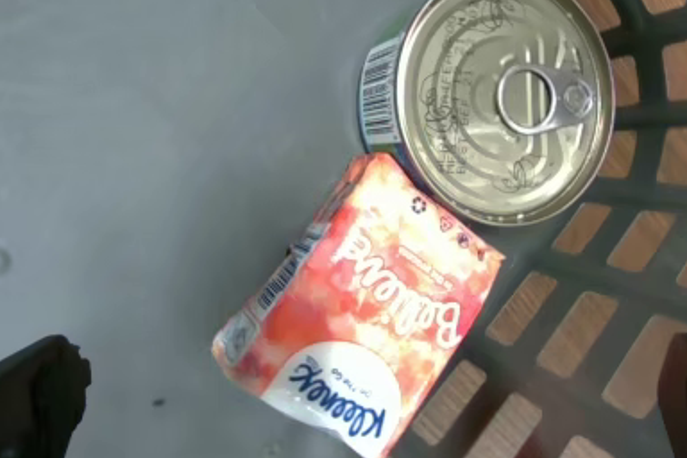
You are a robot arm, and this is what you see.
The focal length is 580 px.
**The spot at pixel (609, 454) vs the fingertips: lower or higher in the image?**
Lower.

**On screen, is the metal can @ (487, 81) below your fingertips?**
No.

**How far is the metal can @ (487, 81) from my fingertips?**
Approximately 9.6 cm.

